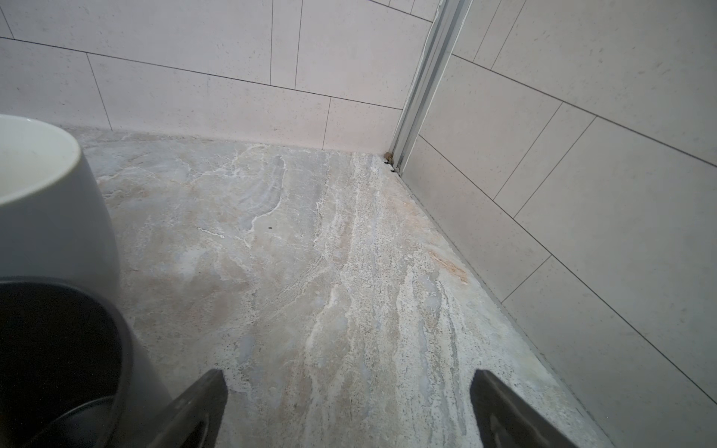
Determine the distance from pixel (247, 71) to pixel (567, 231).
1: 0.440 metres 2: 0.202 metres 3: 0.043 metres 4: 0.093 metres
1
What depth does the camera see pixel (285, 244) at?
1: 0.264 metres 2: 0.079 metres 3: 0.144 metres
1
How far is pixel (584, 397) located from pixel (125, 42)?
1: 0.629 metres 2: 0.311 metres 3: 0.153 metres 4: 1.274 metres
1
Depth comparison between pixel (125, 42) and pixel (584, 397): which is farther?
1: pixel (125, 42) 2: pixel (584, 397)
1
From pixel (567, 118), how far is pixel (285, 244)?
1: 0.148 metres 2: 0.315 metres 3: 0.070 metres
2
